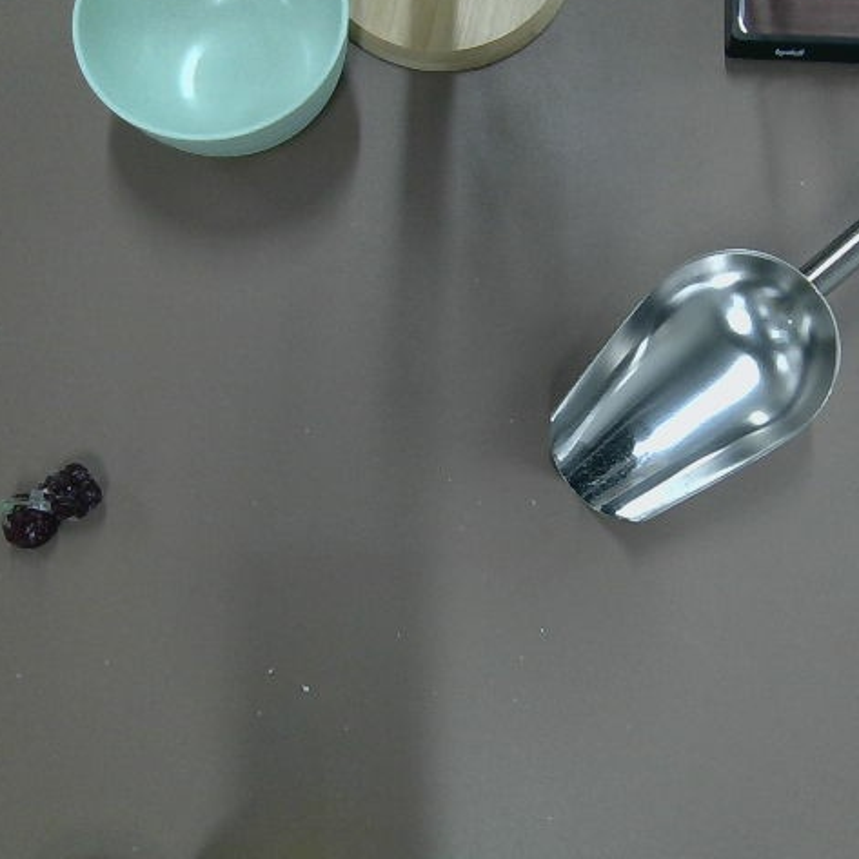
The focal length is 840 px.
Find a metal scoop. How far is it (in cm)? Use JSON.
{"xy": [718, 369], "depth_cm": 41.2}
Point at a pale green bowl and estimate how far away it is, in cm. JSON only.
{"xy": [217, 69], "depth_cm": 45.6}
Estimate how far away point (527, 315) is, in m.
0.442
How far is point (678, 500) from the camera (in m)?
0.413
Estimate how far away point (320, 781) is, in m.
0.401
